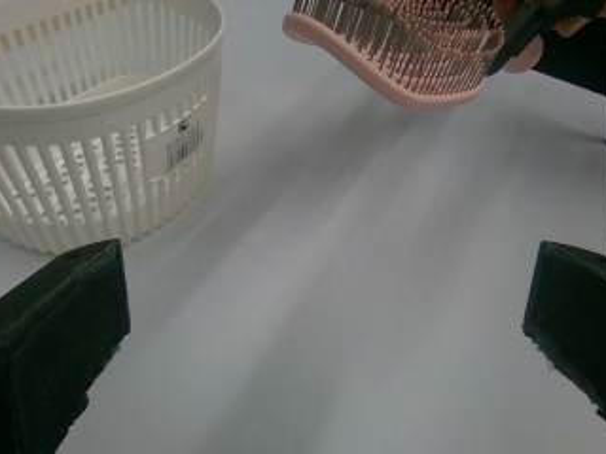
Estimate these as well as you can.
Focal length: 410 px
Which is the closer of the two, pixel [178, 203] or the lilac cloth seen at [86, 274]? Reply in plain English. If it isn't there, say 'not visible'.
not visible

Any basket in view?
Yes.

